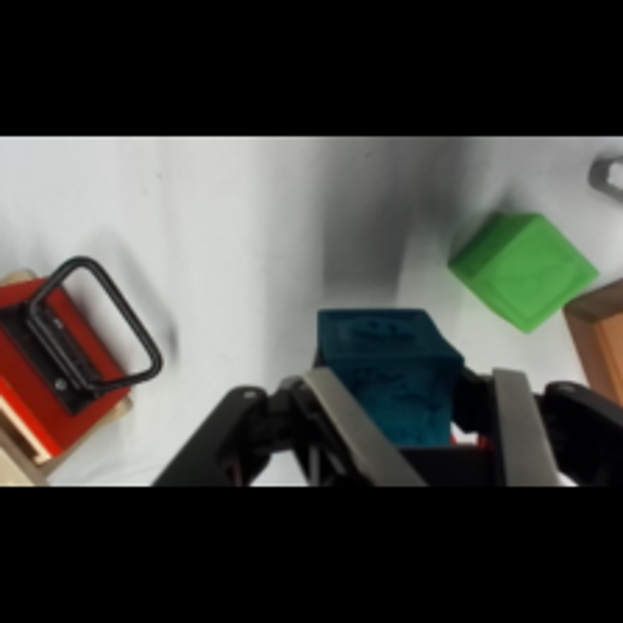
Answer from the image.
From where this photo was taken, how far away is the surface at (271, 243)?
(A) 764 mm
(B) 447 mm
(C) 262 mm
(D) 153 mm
C
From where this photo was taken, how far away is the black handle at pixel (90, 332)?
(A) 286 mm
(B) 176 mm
A
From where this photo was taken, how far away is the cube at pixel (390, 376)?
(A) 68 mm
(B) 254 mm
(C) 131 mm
C
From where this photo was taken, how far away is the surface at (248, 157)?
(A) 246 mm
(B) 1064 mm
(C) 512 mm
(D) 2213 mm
A
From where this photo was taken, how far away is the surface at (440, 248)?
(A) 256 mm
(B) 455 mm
A
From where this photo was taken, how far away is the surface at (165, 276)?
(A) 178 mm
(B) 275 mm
B
